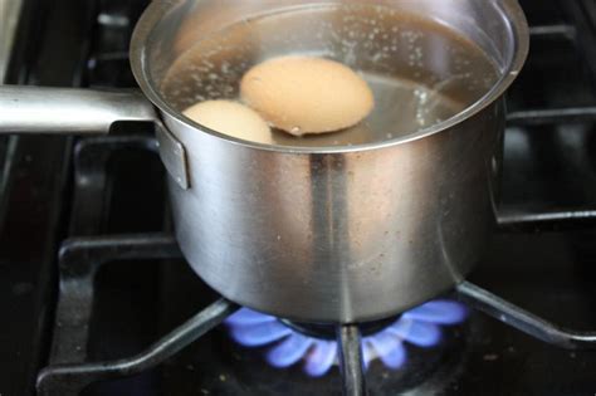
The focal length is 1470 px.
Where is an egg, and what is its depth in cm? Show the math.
Position in the image: (307, 94)
Endpoints: (240, 86), (374, 103)
Size in the image = √((374 - 240)² + (103 - 86)²) = 135 px
Actual size ≈ 5.6 cm
Distance = focal length × actual size / size in the image = 1470 × 5.6 / 135 = 61.0 cm
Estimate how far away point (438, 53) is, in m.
0.640
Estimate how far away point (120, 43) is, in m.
0.772
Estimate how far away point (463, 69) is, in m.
0.627
